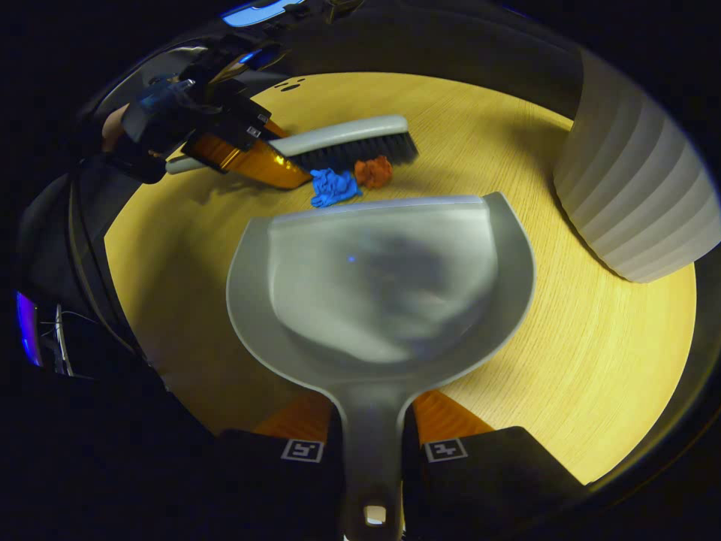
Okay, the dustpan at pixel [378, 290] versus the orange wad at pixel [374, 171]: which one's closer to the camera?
the dustpan

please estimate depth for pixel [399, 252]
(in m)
approximately 0.165 m

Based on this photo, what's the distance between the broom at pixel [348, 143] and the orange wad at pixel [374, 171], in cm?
approximately 3.7 cm

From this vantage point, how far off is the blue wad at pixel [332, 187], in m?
approximately 0.200 m

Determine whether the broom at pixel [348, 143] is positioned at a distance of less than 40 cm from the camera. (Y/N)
Y

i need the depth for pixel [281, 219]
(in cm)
approximately 18.9 cm

